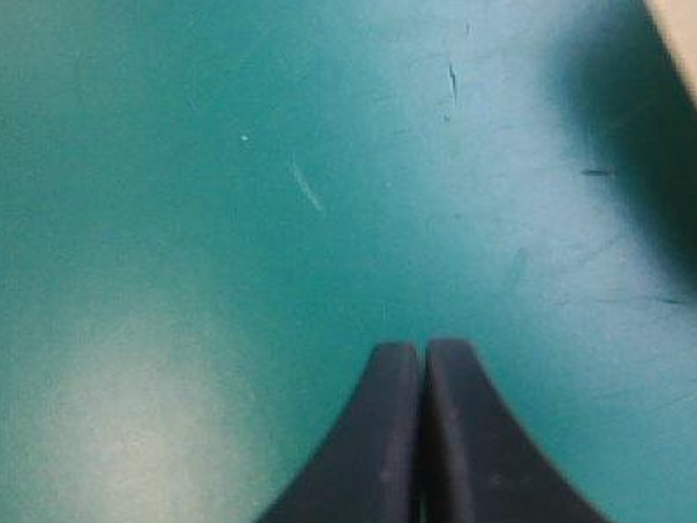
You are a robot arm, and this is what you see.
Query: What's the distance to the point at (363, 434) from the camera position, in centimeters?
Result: 9.2 centimeters
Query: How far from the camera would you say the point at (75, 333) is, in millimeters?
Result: 270 millimeters
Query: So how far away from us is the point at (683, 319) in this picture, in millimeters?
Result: 242 millimeters
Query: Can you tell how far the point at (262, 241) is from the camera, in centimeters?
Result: 26.2 centimeters
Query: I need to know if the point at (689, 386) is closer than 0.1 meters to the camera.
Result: no
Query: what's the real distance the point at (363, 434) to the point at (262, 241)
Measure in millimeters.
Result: 173 millimeters
